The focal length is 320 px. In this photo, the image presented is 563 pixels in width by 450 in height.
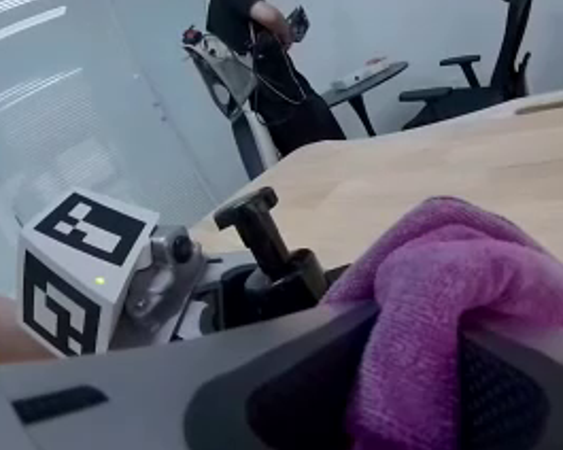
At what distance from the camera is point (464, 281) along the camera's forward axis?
0.254ft

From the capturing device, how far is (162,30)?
2.136 m

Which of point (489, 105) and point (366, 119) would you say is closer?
point (489, 105)

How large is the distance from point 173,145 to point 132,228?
7.485 ft

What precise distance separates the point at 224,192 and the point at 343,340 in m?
2.529

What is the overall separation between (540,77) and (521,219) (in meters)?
1.947

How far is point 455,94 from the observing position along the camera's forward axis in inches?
48.44

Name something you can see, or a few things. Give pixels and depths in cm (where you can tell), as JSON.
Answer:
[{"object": "dispenser", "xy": [258, 251], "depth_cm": 20.2}, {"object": "cloth", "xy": [440, 332], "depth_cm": 7.7}, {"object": "person", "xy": [249, 37]}]

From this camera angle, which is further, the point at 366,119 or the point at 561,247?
the point at 366,119

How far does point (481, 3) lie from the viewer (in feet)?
4.354

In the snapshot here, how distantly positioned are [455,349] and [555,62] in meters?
2.124

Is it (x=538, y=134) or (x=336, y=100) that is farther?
(x=336, y=100)

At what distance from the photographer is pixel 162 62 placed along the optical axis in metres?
2.179

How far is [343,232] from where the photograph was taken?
38.7cm

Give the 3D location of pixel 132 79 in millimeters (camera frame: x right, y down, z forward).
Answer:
(-1064, -913, 2108)

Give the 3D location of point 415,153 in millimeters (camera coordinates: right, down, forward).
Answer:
(203, -107, 460)

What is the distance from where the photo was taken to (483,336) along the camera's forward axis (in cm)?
6.9

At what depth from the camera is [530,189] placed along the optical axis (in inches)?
9.43
